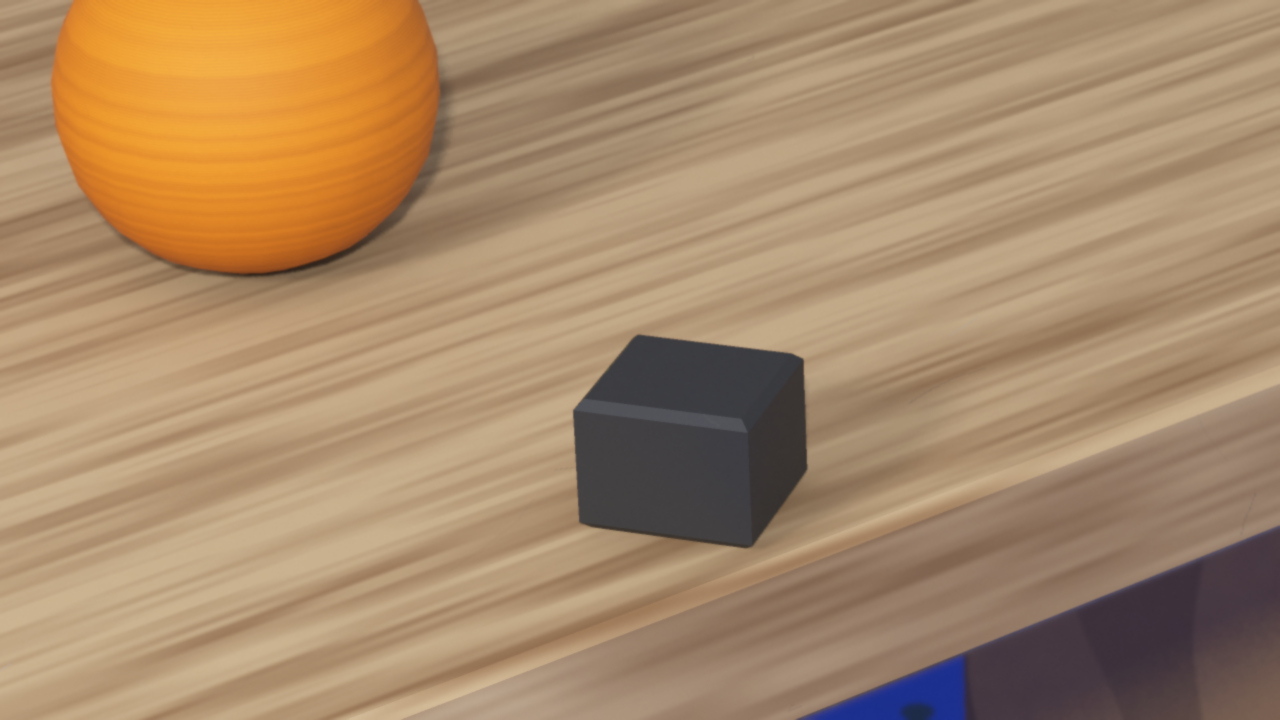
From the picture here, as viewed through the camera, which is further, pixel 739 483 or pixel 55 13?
pixel 55 13

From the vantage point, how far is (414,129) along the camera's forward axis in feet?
2.734

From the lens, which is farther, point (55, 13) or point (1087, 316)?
point (55, 13)

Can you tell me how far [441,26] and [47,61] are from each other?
75 mm

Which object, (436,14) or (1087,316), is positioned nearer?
(1087,316)

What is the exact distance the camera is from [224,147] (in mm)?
816

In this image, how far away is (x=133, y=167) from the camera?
82.2 cm

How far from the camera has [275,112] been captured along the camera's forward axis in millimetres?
815

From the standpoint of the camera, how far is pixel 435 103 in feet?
2.761

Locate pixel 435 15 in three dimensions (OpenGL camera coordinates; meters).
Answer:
(-0.039, 0.066, -0.952)

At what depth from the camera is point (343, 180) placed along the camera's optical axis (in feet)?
2.704

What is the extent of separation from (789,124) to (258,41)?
123 millimetres

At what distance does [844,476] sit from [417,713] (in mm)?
91

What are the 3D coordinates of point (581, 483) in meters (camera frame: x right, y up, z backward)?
(-0.009, -0.019, -0.758)

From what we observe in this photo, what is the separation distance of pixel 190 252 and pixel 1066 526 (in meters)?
0.157

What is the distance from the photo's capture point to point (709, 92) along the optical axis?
0.912m

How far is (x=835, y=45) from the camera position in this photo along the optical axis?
93.0 centimetres
